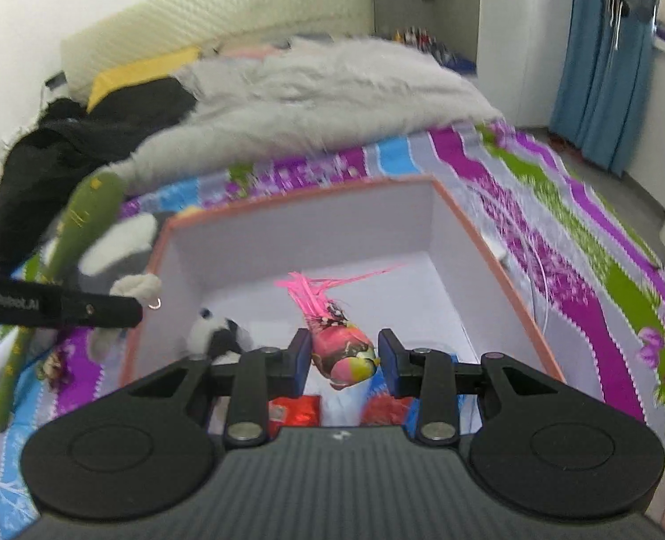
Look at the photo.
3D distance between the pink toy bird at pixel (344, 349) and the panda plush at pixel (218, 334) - 19 centimeters
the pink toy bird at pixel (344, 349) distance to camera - 15 centimeters
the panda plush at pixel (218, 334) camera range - 30 centimeters
